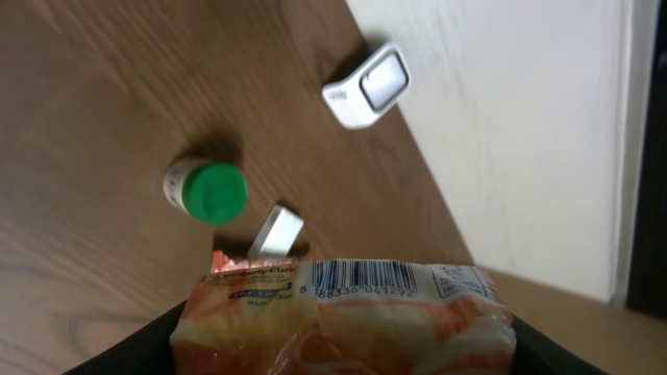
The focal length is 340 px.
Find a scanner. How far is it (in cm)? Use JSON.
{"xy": [367, 85], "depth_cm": 52.2}
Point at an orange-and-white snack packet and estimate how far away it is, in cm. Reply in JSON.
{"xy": [344, 317], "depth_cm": 6.9}
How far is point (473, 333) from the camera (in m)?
0.066
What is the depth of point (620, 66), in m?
0.419
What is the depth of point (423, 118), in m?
0.692
